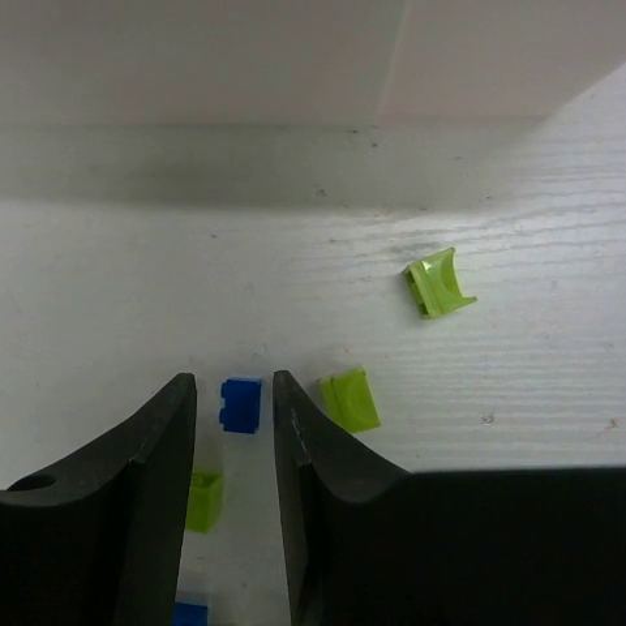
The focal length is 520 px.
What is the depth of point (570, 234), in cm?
14.5
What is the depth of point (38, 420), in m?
0.175
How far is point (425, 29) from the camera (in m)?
0.096
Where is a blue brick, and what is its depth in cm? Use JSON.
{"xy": [241, 403], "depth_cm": 16.0}
